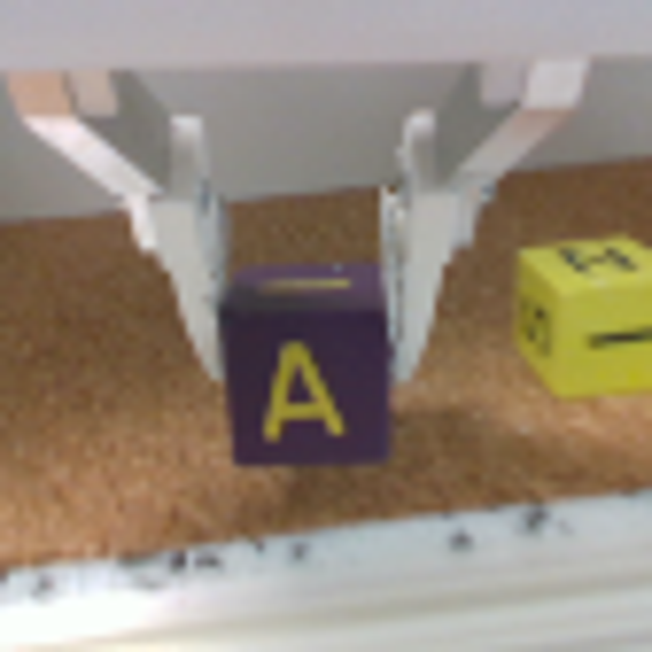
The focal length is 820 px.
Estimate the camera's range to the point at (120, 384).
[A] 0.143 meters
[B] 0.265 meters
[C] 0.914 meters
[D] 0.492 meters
[B] 0.265 meters
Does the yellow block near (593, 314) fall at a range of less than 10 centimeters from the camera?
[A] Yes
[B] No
[B] No
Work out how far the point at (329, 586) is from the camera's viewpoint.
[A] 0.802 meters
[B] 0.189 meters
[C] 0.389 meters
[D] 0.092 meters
[B] 0.189 meters
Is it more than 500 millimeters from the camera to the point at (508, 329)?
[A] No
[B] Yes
[A] No
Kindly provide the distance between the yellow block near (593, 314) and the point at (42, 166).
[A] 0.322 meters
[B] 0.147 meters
[A] 0.322 meters
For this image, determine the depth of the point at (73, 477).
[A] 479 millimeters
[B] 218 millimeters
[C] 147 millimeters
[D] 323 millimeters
[B] 218 millimeters
